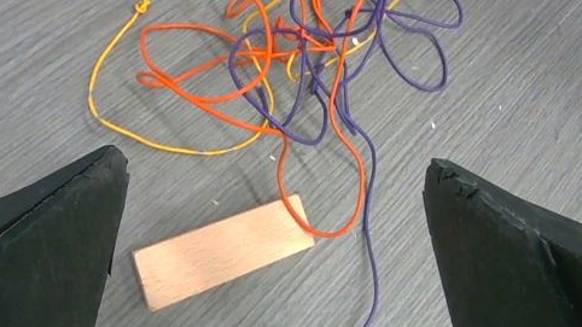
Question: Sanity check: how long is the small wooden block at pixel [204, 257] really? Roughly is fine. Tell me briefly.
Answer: 3 in or so.

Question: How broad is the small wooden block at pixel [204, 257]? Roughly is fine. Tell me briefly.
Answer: It measures about 1 in.

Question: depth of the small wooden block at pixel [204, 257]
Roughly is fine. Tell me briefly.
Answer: Depth: 8 in.

